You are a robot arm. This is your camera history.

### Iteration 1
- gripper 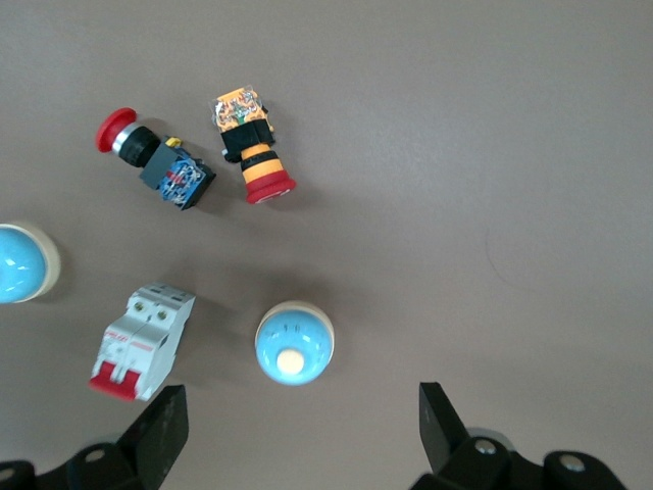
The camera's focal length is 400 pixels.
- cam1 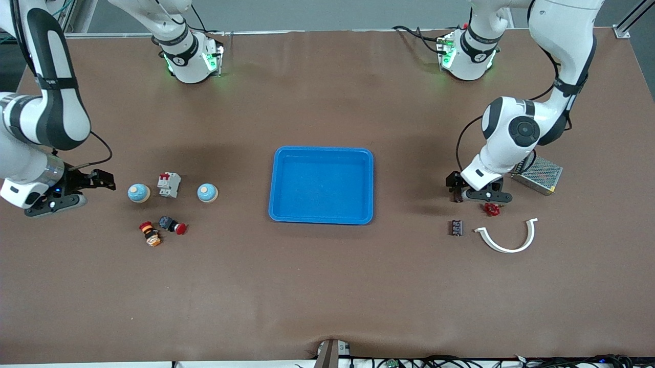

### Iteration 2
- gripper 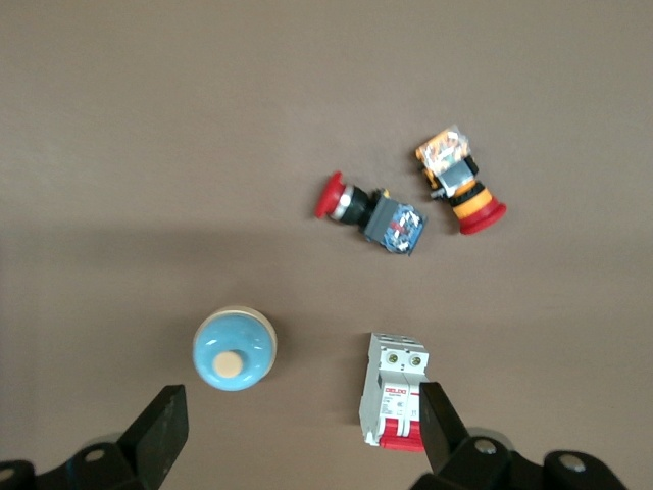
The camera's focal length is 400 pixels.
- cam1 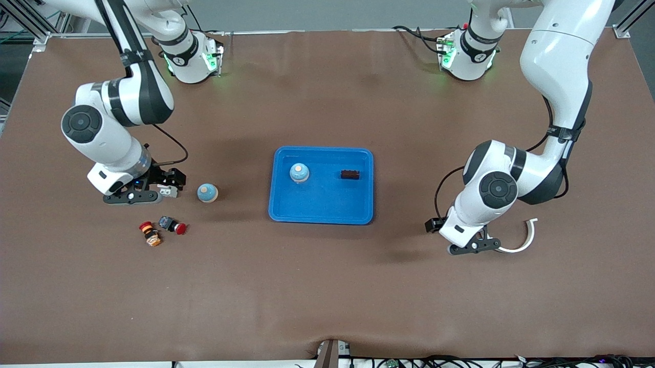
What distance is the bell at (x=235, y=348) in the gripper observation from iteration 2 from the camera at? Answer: 28.5 cm.
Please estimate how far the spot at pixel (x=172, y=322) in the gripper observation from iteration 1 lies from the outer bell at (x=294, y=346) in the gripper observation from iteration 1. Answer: 9.0 cm.
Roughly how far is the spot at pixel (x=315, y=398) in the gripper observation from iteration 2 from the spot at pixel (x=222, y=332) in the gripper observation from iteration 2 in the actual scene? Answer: 10.3 cm.
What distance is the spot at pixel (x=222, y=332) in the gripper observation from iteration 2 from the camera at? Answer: 28.9 cm.
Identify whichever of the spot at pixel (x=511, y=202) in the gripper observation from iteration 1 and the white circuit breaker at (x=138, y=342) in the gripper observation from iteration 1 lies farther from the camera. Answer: The spot at pixel (x=511, y=202) in the gripper observation from iteration 1.
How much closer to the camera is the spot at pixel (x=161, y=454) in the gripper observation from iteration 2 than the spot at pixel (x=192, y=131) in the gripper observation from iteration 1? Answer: 17.4 cm.
